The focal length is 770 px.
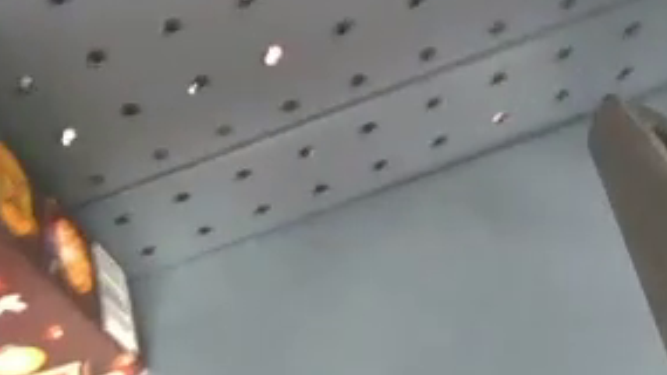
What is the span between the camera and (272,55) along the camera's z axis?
0.251 m

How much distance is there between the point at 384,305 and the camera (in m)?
0.292

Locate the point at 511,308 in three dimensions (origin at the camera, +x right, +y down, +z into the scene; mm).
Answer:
(62, 42, 284)

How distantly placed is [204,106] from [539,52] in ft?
0.399

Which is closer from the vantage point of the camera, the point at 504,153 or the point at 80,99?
the point at 80,99

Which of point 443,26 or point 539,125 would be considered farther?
point 539,125

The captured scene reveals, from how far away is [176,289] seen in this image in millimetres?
311

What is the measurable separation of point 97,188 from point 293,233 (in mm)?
84

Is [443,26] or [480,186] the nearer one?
[443,26]

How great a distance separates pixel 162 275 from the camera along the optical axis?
316 millimetres

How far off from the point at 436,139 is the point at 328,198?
0.048m

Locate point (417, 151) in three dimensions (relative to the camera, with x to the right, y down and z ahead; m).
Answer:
(0.032, -0.014, 0.308)

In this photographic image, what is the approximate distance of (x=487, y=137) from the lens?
31.4 centimetres

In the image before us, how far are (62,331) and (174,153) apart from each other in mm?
72

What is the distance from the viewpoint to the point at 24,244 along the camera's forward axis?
218mm

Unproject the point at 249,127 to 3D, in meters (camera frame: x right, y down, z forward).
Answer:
(-0.030, -0.021, 0.270)

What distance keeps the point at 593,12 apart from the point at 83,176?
186 mm

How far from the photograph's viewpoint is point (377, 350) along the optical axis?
283 mm

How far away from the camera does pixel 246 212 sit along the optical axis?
30.5cm

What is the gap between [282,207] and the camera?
309mm

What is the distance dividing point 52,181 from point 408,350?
0.457 ft
